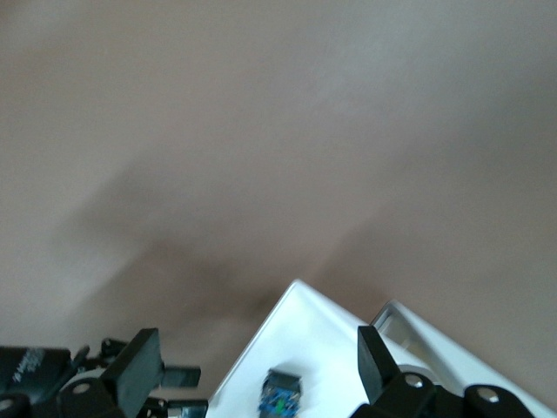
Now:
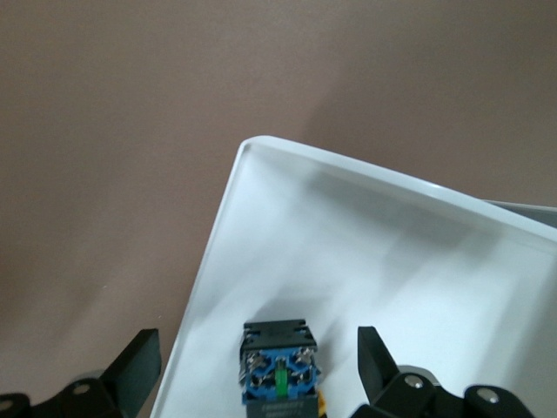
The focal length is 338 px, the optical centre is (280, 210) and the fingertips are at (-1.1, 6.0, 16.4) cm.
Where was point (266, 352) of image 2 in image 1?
[277, 388]
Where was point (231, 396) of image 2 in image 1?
[251, 405]
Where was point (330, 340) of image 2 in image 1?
[314, 391]
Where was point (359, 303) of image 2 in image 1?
[328, 378]
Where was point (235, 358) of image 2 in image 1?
[259, 386]
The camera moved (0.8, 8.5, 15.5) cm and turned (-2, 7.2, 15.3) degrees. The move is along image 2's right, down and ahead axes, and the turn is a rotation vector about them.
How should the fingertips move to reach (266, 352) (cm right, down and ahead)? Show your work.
Match in image 1: (277, 388)
Lens distortion: small, but there's too little parallax to triangulate reliably
Estimated depth ≈ 13.6 cm
Right of the camera = (x − centre x) × depth / focal length = (266 − 280) × 13.6 / 338 = -0.6 cm
Down from the camera = (y − centre y) × depth / focal length = (352 − 210) × 13.6 / 338 = 5.7 cm
From the fingertips = (right, down, depth) − fingertips = (-0.6, 5.7, 13.6) − (-1.1, 6.0, 16.4) = (0.5, -0.3, -2.8) cm
Would the fingertips close on that exact spot? maybe
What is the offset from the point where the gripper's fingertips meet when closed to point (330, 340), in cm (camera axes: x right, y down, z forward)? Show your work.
Match in image 1: (314, 391)
Lens distortion: small, but there's too little parallax to triangulate reliably
Estimated depth ≈ 18.2 cm
Right of the camera = (x − centre x) × depth / focal length = (330 − 280) × 18.2 / 338 = 2.7 cm
Down from the camera = (y − centre y) × depth / focal length = (340 − 210) × 18.2 / 338 = 7.0 cm
From the fingertips = (right, down, depth) − fingertips = (2.7, 7.0, 18.2) − (-1.1, 6.0, 16.4) = (3.8, 1.0, 1.8) cm
Would the fingertips close on that exact spot? no
